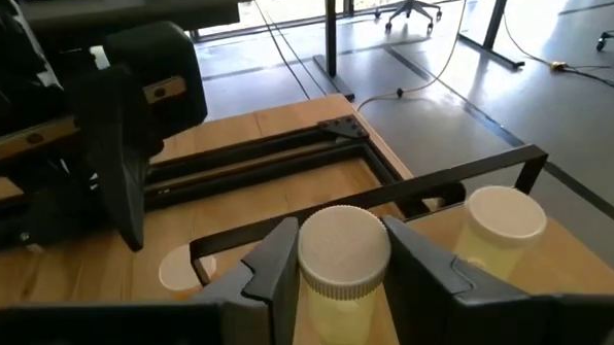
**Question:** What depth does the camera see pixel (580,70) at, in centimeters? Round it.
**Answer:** Roughly 248 centimeters.

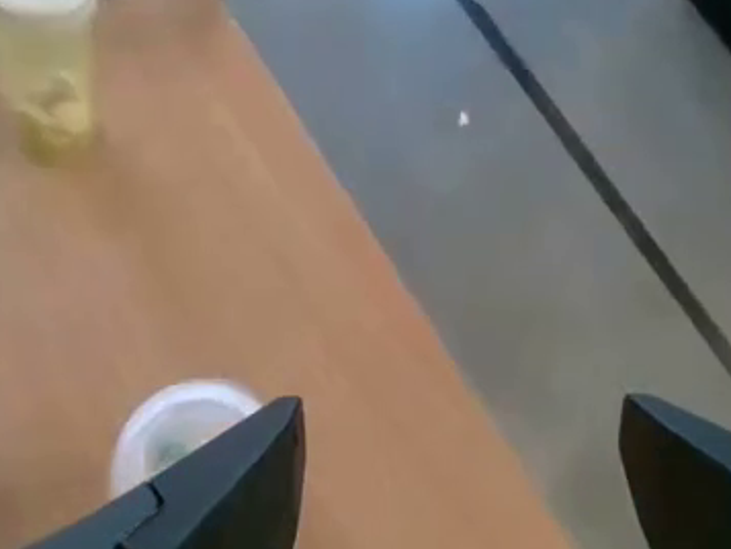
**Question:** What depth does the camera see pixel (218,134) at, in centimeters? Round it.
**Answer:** Roughly 24 centimeters.

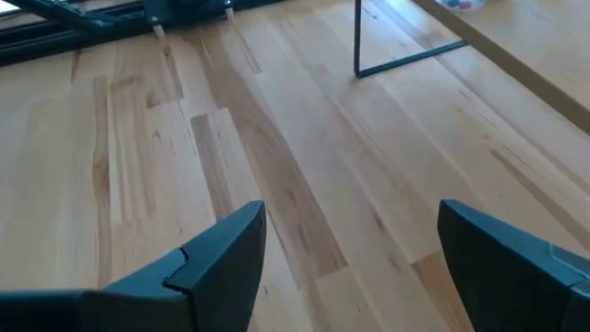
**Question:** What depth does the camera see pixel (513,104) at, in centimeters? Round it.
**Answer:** Roughly 39 centimeters.

